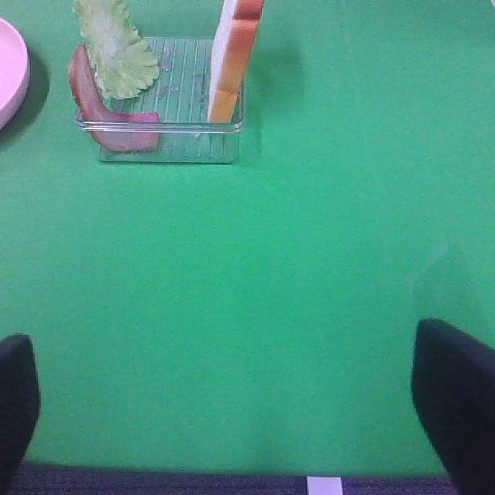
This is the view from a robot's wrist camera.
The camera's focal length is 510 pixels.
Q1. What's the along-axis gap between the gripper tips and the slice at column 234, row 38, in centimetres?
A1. About 28.3 centimetres, forward only.

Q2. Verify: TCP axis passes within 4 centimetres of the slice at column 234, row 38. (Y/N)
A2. N

